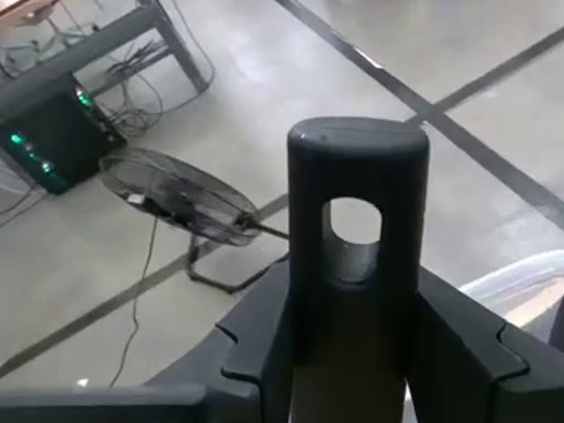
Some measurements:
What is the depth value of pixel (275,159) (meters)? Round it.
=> about 2.1 meters
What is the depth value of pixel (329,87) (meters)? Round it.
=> about 2.3 meters
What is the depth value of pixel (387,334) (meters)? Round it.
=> about 0.1 meters
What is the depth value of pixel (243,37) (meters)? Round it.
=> about 3.1 meters
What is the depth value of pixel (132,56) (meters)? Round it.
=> about 2.8 meters
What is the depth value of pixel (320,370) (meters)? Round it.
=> about 0.1 meters
